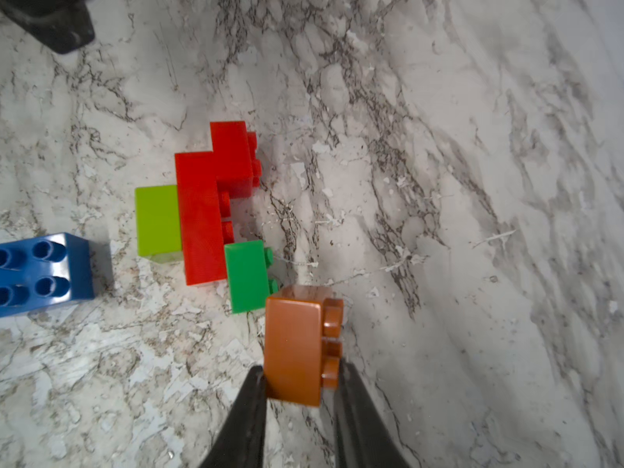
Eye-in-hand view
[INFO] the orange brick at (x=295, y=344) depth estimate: 8.1cm
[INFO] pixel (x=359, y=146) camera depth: 19.7cm
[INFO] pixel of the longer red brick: (x=202, y=227)
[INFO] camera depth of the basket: basket not visible
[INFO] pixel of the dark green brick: (x=247, y=275)
